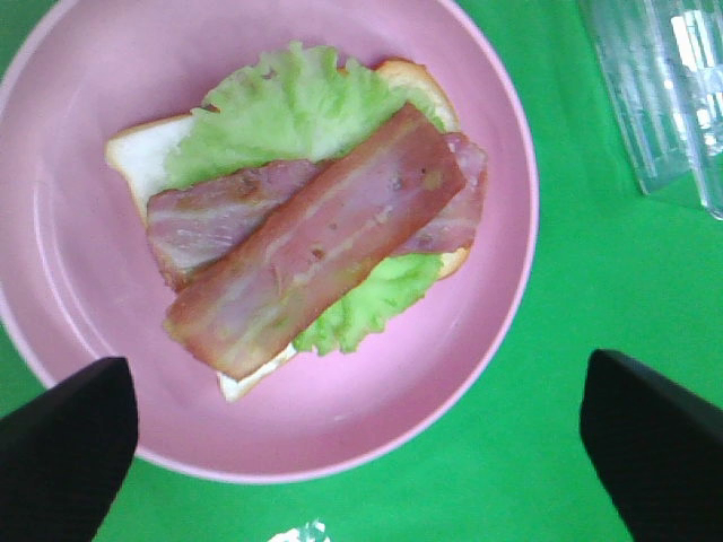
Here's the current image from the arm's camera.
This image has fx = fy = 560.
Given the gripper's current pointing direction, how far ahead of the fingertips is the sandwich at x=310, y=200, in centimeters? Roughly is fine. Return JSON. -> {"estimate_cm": 10}
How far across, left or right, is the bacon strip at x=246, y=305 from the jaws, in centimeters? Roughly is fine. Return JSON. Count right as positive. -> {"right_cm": -4}
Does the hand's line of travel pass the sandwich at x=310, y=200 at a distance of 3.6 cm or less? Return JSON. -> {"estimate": true}
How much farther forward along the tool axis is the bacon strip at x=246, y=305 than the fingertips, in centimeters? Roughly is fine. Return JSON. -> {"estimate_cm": 8}
